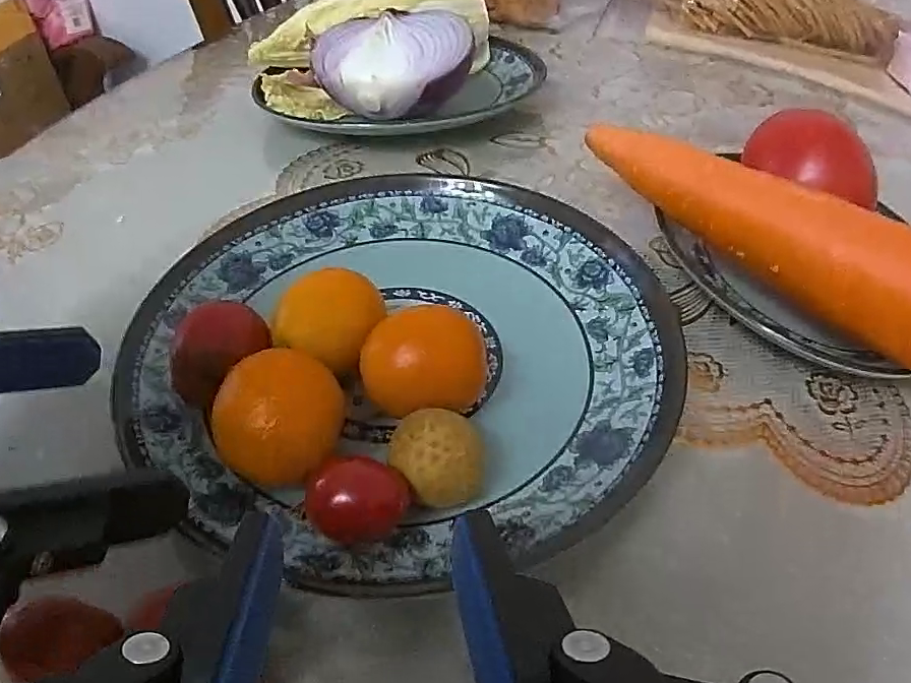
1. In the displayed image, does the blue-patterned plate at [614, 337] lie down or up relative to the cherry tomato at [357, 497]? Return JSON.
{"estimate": "up"}
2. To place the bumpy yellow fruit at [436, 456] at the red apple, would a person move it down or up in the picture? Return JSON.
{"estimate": "up"}
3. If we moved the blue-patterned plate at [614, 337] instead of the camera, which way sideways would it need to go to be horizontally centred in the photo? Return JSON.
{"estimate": "left"}
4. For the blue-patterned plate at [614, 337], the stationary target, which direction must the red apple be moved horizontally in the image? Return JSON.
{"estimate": "right"}
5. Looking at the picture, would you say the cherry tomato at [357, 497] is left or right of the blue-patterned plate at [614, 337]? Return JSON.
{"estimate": "left"}
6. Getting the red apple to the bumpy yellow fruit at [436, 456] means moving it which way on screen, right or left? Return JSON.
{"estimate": "right"}
